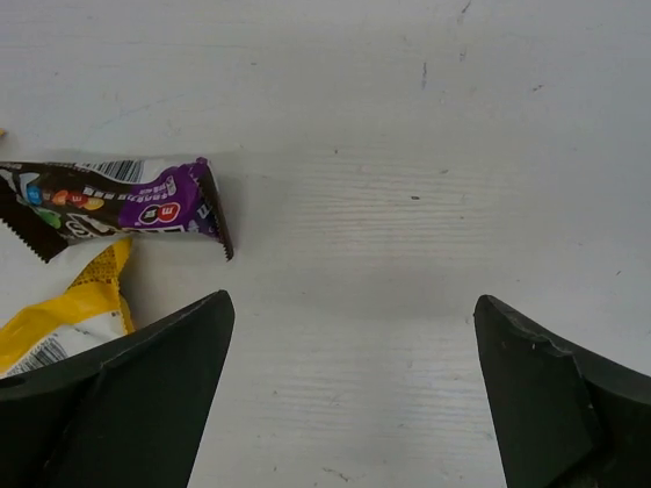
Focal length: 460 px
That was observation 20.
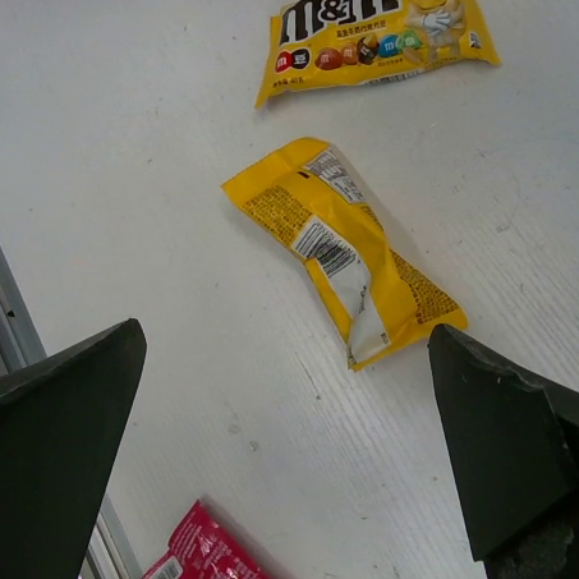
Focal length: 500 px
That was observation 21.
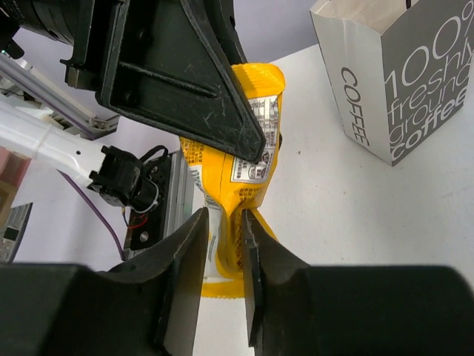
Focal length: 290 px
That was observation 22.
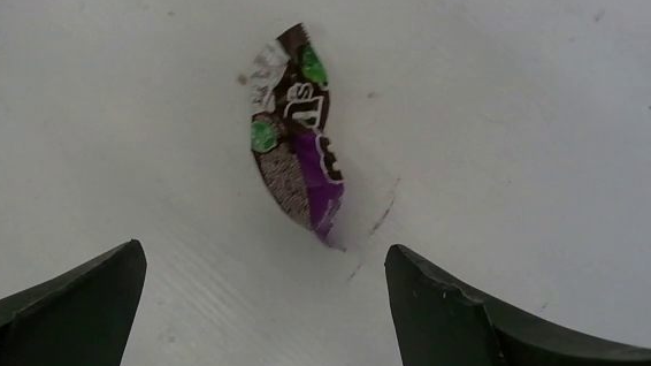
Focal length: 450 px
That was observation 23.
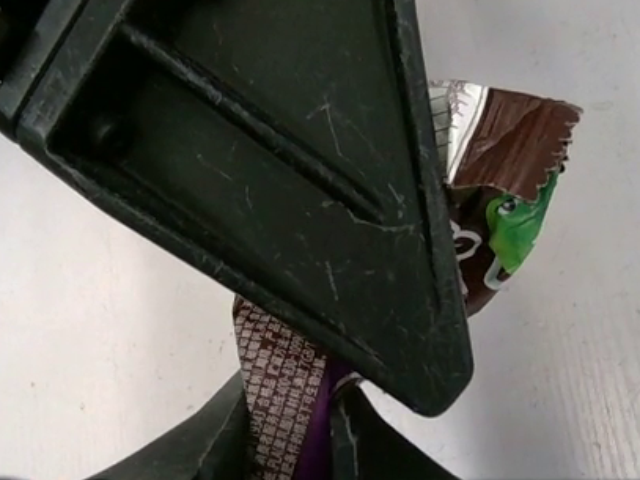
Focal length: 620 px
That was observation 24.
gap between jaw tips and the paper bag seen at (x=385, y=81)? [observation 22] About 22.4 cm.
